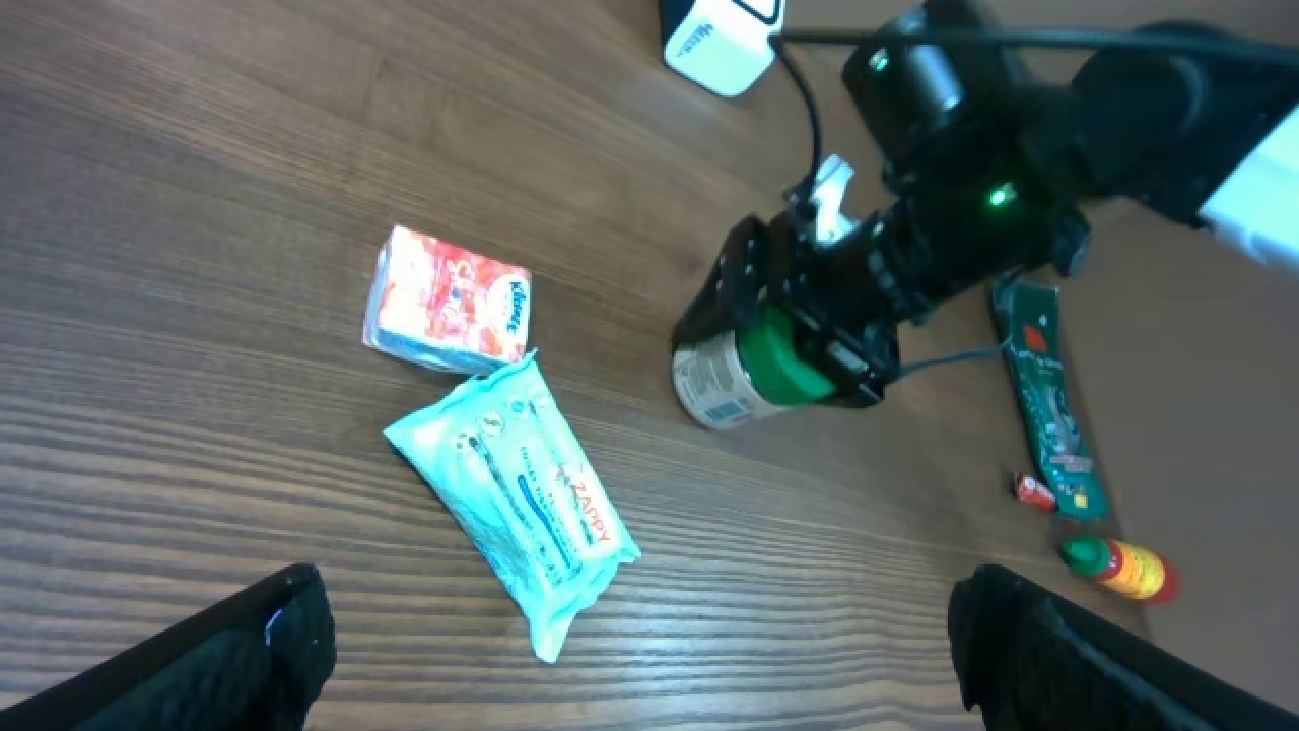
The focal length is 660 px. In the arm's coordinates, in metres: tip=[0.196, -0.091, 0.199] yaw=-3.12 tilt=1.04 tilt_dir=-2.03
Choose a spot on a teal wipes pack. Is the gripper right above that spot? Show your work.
Teal wipes pack: at (490, 445)
Spot straight below the gripper: (303, 632)
Gap right in the picture ≈ 0.056 m
Gap up in the picture ≈ 0.078 m
Picture right, in the arm's axes = (cos(yaw), sin(yaw)) = (cos(-3.12), sin(-3.12)) = (-1.000, -0.022)
Picture up, in the arm's axes = (-sin(yaw), cos(yaw)) = (0.022, -1.000)
Move = gap right × picture right + gap up × picture up = 0.056 × (-1.000, -0.022) + 0.078 × (0.022, -1.000) = (-0.054, -0.079) m
New position = tip + move = (0.196, -0.091) + (-0.054, -0.079) = (0.142, -0.170) m
Length of the move = √((-0.054)² + (-0.079)²) = 0.096 m
Lined up (within 0.02 m)? 0.096 ≥ 0.02, so no
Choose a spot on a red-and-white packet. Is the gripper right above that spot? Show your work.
Red-and-white packet: at (449, 307)
Spot straight below the gripper: (303, 632)
Gap right in the picture ≈ 0.029 m
Gap up in the picture ≈ 0.139 m
Picture right, in the arm's axes = (cos(yaw), sin(yaw)) = (cos(-3.12), sin(-3.12)) = (-1.000, -0.022)
Picture up, in the arm's axes = (-sin(yaw), cos(yaw)) = (0.022, -1.000)
Move = gap right × picture right + gap up × picture up = 0.029 × (-1.000, -0.022) + 0.139 × (0.022, -1.000) = (-0.026, -0.140) m
New position = tip + move = (0.196, -0.091) + (-0.026, -0.140) = (0.170, -0.231) m
Length of the move = √((-0.026)² + (-0.140)²) = 0.142 m
Lined up (within 0.02 m)? 0.142 ≥ 0.02, so no
